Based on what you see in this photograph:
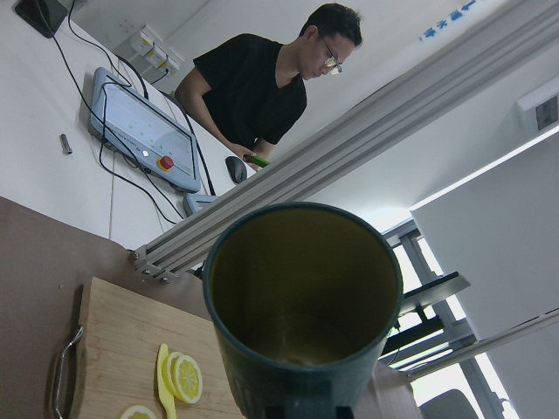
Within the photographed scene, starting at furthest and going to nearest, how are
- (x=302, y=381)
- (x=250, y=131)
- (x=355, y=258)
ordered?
(x=250, y=131) → (x=355, y=258) → (x=302, y=381)

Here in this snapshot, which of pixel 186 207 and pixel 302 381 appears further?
pixel 186 207

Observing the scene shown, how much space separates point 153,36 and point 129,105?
1585mm

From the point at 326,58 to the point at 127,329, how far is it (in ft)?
4.181

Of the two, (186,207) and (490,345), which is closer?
(186,207)

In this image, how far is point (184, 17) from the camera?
2258 millimetres

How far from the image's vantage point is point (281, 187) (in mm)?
491

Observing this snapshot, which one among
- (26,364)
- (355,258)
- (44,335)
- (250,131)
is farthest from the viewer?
(250,131)

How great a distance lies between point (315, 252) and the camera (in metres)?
0.198

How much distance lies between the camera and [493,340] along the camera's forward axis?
1.352 metres

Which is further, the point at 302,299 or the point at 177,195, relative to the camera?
the point at 177,195

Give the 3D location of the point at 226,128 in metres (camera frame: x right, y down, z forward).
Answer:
(-0.216, -0.338, 1.647)

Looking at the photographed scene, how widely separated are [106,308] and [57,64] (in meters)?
0.609

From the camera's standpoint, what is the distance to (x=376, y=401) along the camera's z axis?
1082 mm

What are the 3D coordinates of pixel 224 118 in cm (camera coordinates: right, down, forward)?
(-21.9, -37.3, 161.7)

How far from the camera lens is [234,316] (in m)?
0.207

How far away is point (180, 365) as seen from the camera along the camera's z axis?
0.498 m

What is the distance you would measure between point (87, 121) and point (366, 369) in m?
0.826

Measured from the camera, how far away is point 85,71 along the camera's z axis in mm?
902

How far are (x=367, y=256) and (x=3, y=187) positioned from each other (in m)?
0.579

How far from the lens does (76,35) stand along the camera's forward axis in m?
0.947

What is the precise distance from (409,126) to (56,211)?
52.8 centimetres

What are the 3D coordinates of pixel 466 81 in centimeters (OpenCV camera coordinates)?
(19.5, -13.6, 42.3)
